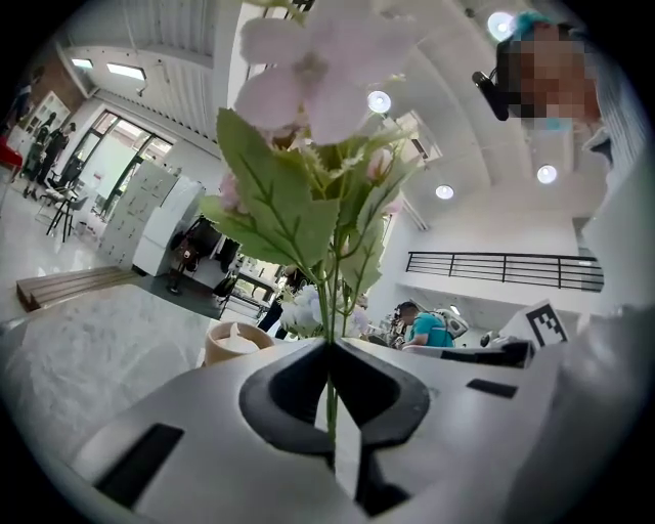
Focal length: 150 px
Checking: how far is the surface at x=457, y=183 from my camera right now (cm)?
Roughly 401.3 centimeters
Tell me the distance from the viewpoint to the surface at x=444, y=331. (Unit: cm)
Roughly 124.7 centimeters
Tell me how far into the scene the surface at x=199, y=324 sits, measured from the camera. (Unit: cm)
Roughly 43.5 centimeters
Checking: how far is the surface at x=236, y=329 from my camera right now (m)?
Roughly 0.361 meters
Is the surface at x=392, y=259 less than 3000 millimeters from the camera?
No
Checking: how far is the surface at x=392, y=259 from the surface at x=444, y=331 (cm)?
Roughly 411.4 centimeters
